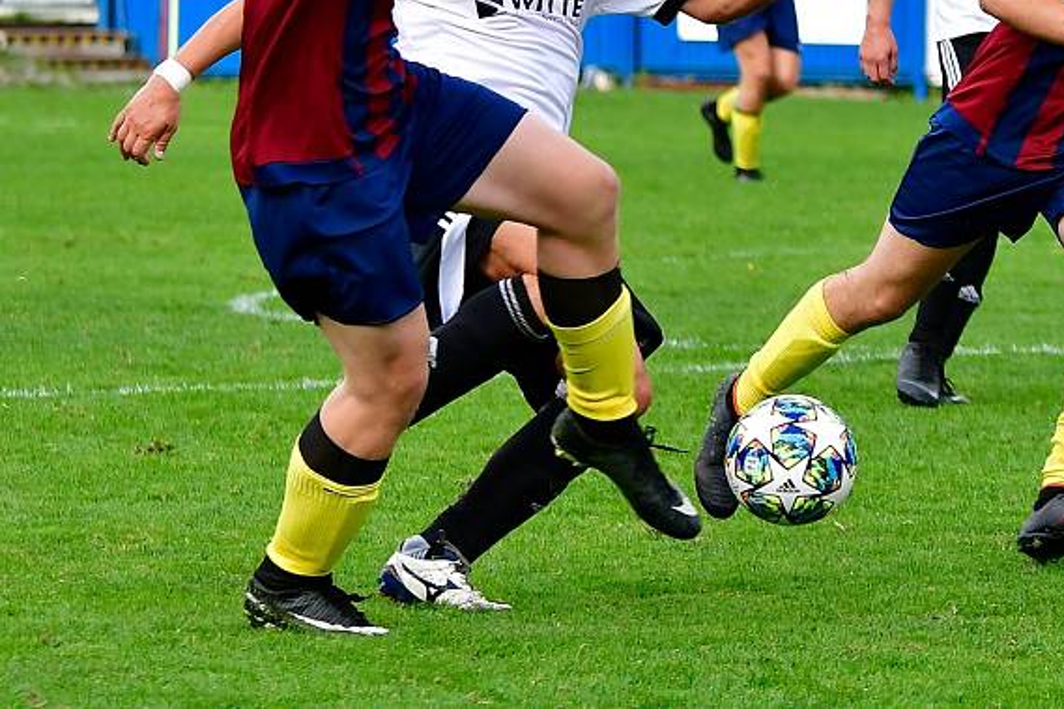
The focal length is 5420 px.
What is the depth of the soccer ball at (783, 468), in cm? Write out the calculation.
Edge pixels: (725, 460), (858, 460)
Real size ≈ 27.9 cm
Size in pixels = 858 − 725 = 133 px
Distance = focal length × real size ÷ size in pixels = 5420 × 27.9 ÷ 133 = 1137.0 cm
